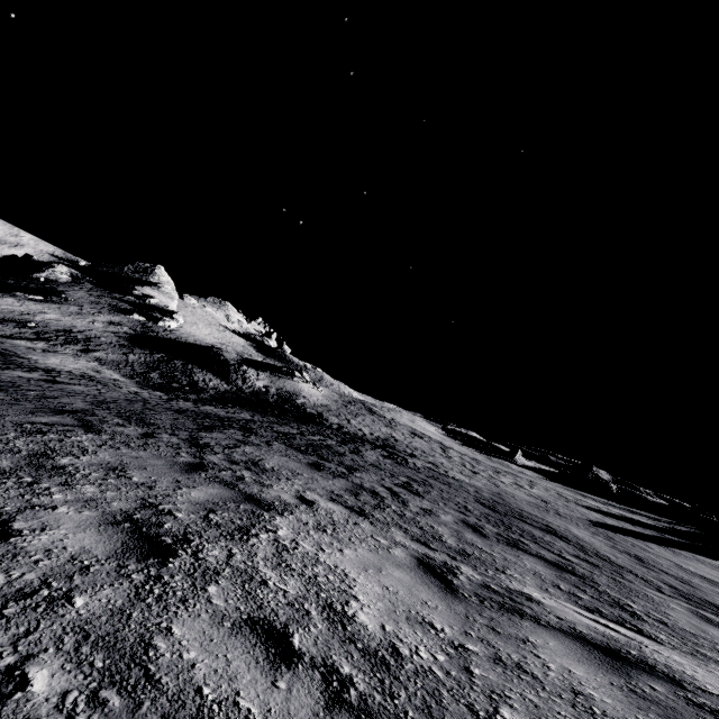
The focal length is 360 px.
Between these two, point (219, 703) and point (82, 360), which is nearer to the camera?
point (219, 703)

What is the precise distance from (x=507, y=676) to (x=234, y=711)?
73.7 inches

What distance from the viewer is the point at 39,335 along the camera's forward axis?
28.9 m

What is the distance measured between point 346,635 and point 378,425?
35.0 metres

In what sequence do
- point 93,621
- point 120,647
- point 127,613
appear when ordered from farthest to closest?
point 127,613
point 93,621
point 120,647

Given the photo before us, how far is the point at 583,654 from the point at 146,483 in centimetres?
485

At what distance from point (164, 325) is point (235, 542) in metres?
58.9

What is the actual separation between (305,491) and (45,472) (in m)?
3.90

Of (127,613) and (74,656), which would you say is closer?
(74,656)

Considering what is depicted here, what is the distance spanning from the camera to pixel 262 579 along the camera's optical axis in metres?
2.71

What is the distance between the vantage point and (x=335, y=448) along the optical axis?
14.9 meters

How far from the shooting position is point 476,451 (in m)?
58.1

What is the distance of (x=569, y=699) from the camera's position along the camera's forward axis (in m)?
2.27

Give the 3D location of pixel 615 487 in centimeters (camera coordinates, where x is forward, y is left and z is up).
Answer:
(5628, -4001, -1996)

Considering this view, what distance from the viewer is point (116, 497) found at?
3703 millimetres

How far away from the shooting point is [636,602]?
19.4 ft

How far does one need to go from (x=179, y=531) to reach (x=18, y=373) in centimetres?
1405

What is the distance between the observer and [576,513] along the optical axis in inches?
707

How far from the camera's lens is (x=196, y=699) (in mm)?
1482

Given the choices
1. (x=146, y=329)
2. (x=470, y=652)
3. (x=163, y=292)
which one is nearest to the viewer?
(x=470, y=652)

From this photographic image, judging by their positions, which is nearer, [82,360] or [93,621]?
[93,621]

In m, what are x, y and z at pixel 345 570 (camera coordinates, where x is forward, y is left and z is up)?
(3.45, 0.13, -2.02)

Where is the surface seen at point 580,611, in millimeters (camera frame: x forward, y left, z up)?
(4523, -2778, -3173)
